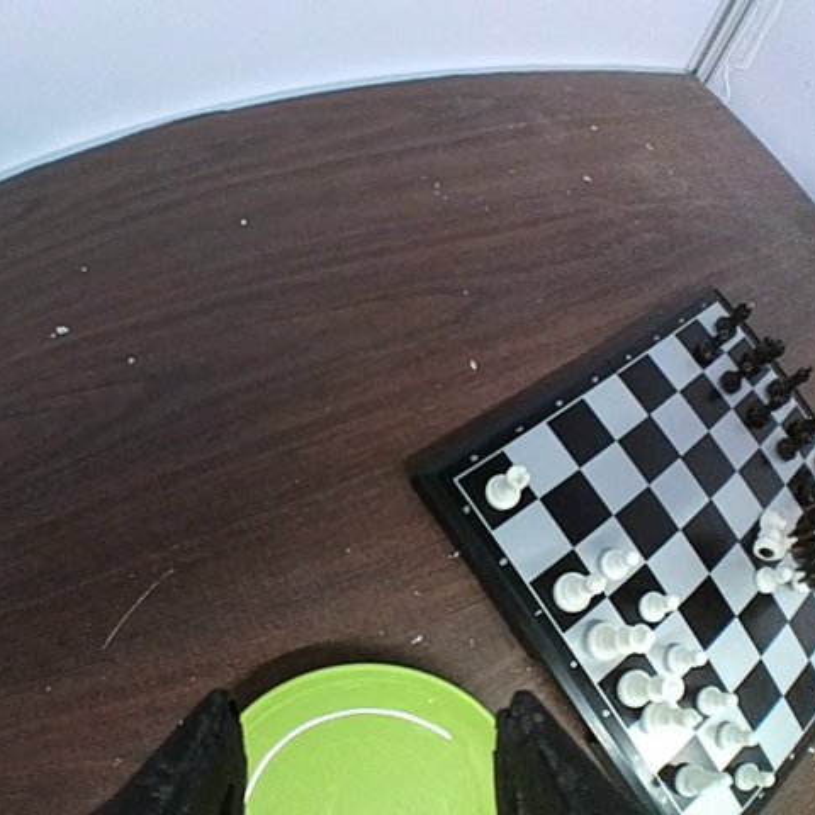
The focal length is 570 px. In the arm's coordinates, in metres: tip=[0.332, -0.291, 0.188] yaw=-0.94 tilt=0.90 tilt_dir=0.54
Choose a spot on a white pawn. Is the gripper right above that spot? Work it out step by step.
White pawn: at (608, 640)
Spot straight below the gripper: (331, 701)
Error right in the image: about 0.131 m
Error up in the image: about 0.022 m
Image right, in the arm's axes = (cos(yaw), sin(yaw)) = (cos(-0.94), sin(-0.94)) = (0.590, -0.808)
Image up, in the arm's axes = (-sin(yaw), cos(yaw)) = (0.808, 0.590)
Move = error right * image right + error up * image up = 0.131 * (0.590, -0.808) + 0.022 * (0.808, 0.590) = (0.095, -0.093) m
New position = tip + move = (0.332, -0.291) + (0.095, -0.093) = (0.427, -0.384) m
Length of the move = sqrt(0.095^2 + (-0.093)^2) = 0.133 m
Lined up (within 0.02 m)? 0.133 >= 0.02, so no
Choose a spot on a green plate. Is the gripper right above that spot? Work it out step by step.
Green plate: at (347, 739)
Spot straight below the gripper: (331, 701)
Error right in the image: about 0.007 m
Error up in the image: about -0.019 m
Image right, in the arm's axes = (cos(yaw), sin(yaw)) = (cos(-0.94), sin(-0.94)) = (0.590, -0.808)
Image up, in the arm's axes = (-sin(yaw), cos(yaw)) = (0.808, 0.590)
Move = error right * image right + error up * image up = 0.007 * (0.590, -0.808) + (-0.019) * (0.808, 0.590) = (-0.011, -0.017) m
New position = tip + move = (0.332, -0.291) + (-0.011, -0.017) = (0.321, -0.308) m
Length of the move = sqrt((-0.011)^2 + (-0.017)^2) = 0.02025 m
Lined up (within 0.02 m)? 0.02025 >= 0.02, so no
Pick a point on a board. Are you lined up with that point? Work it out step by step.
Board: at (646, 462)
Spot straight below the gripper: (331, 701)
Error right in the image: about 0.174 m
Error up in the image: about 0.120 m
Image right, in the arm's axes = (cos(yaw), sin(yaw)) = (cos(-0.94), sin(-0.94)) = (0.590, -0.808)
Image up, in the arm's axes = (-sin(yaw), cos(yaw)) = (0.808, 0.590)
Move = error right * image right + error up * image up = 0.174 * (0.590, -0.808) + 0.120 * (0.808, 0.590) = (0.200, -0.070) m
New position = tip + move = (0.332, -0.291) + (0.200, -0.070) = (0.532, -0.361) m
Length of the move = sqrt(0.200^2 + (-0.070)^2) = 0.212 m
Lined up (within 0.02 m)? 0.212 >= 0.02, so no
